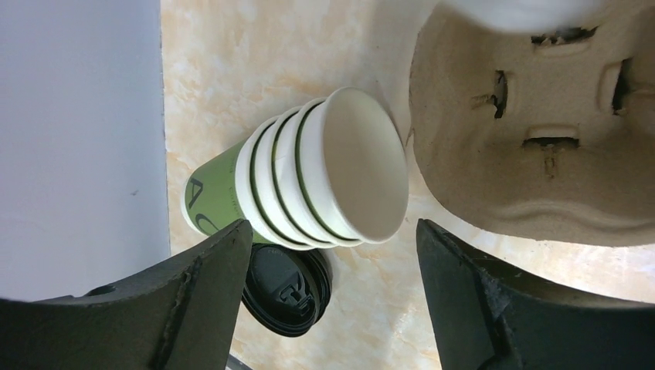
(1) what is distance of the spot at (217, 50) to the camera
Solution: 26.3 cm
(2) Order the spot at (564, 240) and the spot at (89, 160) by distance to the camera: which is closest?
Solution: the spot at (564, 240)
(3) i need the depth for the spot at (140, 227)
Solution: 43.7 cm
(4) Is the spot at (525, 303) less than 14 cm out from the lens? Reply YES or NO.
Solution: YES
(5) Where along the depth axis is the spot at (55, 53), counting from the camera?
Solution: 27.4 cm
(6) Checking: how far is the spot at (22, 159) from my camera right now?
Solution: 28.4 cm
